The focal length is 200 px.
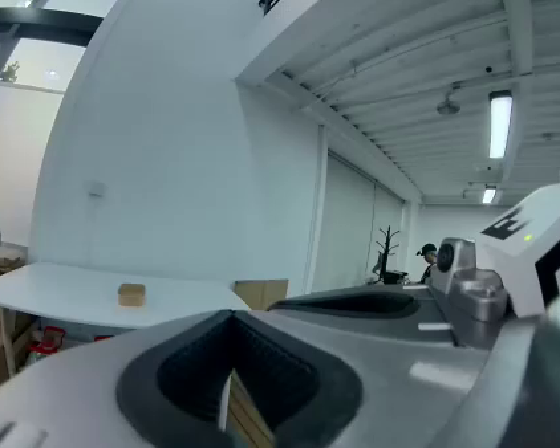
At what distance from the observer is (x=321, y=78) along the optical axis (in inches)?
66.08

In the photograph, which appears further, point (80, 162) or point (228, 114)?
point (228, 114)

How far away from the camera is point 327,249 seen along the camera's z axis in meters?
2.570

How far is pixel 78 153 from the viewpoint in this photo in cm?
73.5

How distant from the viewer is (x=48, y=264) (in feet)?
2.063

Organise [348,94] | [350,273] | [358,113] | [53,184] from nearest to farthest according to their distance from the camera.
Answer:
[53,184]
[348,94]
[358,113]
[350,273]

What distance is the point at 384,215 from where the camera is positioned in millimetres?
3706

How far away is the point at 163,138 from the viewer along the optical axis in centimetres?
107.3

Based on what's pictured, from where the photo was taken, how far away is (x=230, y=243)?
1.466 metres

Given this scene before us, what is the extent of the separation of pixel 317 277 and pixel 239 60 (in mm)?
2447

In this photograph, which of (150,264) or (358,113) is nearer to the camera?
(150,264)

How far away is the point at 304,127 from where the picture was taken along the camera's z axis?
1.952 m

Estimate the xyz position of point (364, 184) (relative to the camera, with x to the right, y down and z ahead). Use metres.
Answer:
(1.344, -0.599, 3.136)

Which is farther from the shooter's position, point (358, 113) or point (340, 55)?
point (358, 113)

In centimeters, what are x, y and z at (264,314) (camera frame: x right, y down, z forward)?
(-0.7, 5.0, 10.6)

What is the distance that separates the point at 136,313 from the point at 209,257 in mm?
778

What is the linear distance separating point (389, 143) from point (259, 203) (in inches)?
89.64

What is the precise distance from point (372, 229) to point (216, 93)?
3.102 metres

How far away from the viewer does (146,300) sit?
717 millimetres

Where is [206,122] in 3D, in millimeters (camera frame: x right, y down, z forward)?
(-505, -740, 1262)

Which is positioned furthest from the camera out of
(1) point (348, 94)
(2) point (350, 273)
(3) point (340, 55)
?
(2) point (350, 273)

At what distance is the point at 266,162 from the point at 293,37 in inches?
37.48

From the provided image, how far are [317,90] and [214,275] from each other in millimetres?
1993
